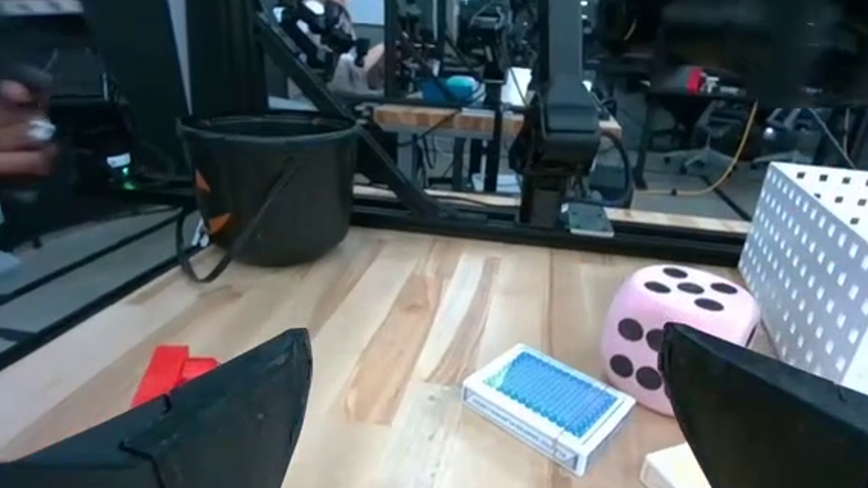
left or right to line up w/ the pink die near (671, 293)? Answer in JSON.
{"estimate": "right"}
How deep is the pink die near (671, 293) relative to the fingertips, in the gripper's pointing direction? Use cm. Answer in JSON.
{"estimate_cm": 19.8}
